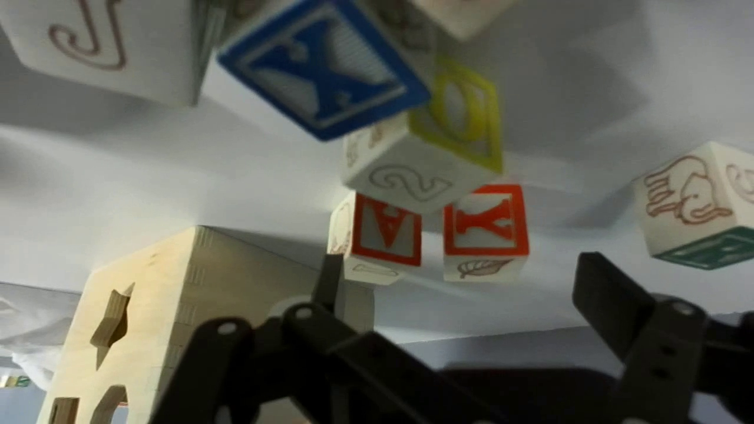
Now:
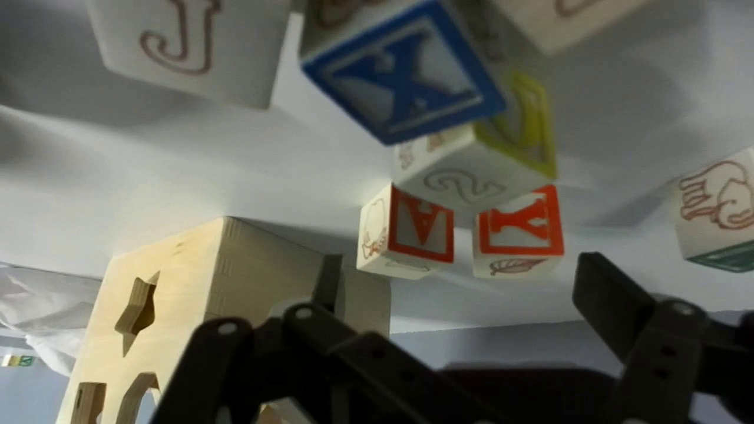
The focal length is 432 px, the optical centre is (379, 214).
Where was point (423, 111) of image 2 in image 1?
[350, 103]
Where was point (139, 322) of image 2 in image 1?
[115, 335]
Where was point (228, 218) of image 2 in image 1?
[200, 227]
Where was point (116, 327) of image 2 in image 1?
[92, 341]
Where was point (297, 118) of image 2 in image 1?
[251, 121]
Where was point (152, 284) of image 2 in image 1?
[127, 296]
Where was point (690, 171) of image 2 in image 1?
[654, 168]
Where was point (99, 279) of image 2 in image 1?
[79, 293]
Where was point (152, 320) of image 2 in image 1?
[124, 332]
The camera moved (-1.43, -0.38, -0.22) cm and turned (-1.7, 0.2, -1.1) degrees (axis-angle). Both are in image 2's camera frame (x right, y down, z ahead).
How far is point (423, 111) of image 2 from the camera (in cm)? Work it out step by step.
In image 1: (350, 103)
Lens distortion: small
With the camera's turn undone = (350, 103) rotated by (1.7, -0.2, 1.1) degrees = (351, 89)
Parallax in x = 351 - 423 = -72 px
Pixels from centre = 351 - 379 = -28 px
Depth = (focal length * move right - pixels from centre * move ahead) / parallax = (432 * (-1.43) - (-28) * (-0.22)) / (-72) = (-617.76 - 6.16) / (-72) = -623.92 / (-72) = 8.7 cm
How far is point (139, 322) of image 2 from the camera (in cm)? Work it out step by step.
In image 1: (115, 335)
Lens distortion: small
With the camera's turn undone = (115, 335) rotated by (1.7, -0.2, 1.1) degrees = (113, 316)
Parallax in x = 113 - 139 = -26 px
Pixels from centre = 113 - 379 = -266 px
Depth = (focal length * move right - pixels from centre * move ahead) / parallax = (432 * (-1.43) - (-266) * (-0.22)) / (-26) = (-617.76 - 58.52) / (-26) = -676.28 / (-26) = 26.0 cm
